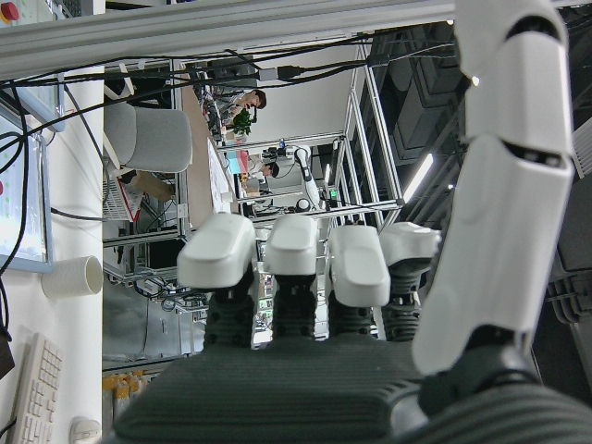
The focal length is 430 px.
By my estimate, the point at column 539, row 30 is 13.1 centimeters from the camera.
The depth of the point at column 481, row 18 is 14.4 centimeters.
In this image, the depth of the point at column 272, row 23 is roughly 55.4 centimeters.
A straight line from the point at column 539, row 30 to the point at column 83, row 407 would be 110.9 centimeters long.
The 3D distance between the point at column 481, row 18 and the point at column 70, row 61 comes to 55.3 centimeters.
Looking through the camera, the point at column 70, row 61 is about 54.7 centimeters away.
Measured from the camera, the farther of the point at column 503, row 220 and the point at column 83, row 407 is the point at column 83, row 407.
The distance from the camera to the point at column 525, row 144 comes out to 13.4 centimeters.
